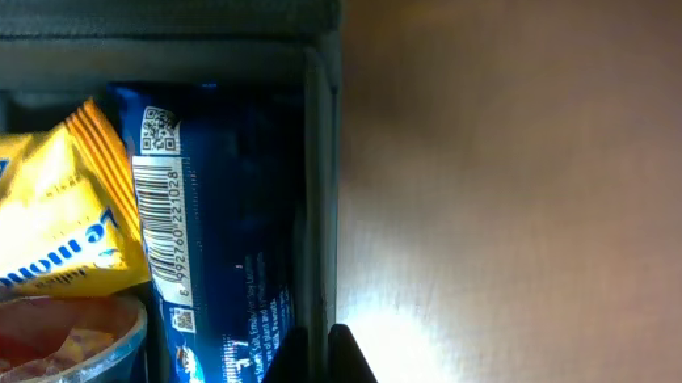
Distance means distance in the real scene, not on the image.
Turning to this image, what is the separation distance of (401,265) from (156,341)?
0.084m

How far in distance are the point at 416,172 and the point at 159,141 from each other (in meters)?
0.084

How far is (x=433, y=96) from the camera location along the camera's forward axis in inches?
5.61

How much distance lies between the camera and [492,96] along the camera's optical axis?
14.3 centimetres

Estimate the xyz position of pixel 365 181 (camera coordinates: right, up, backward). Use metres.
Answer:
(0.008, 0.003, -0.146)

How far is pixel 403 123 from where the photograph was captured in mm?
143

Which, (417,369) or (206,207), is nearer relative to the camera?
(206,207)

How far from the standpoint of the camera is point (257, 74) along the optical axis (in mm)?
120

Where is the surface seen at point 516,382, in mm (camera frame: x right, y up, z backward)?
(63, -69, -155)

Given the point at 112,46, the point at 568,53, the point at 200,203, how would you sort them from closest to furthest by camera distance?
the point at 200,203
the point at 112,46
the point at 568,53

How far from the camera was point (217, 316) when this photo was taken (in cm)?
10.2

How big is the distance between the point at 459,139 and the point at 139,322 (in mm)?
114

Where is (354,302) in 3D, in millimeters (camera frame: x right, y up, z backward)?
(5, -39, -151)

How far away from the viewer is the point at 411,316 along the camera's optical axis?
152 millimetres

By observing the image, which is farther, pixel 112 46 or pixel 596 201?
pixel 596 201

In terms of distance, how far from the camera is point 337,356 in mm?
78

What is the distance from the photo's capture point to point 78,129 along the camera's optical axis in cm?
10.8

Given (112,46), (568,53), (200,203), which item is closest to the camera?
(200,203)

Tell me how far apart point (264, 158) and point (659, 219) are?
5.27 inches

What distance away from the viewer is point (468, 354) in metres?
0.153

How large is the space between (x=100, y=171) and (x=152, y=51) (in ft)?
0.121

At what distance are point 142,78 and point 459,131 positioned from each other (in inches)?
3.94

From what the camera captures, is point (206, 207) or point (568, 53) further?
point (568, 53)
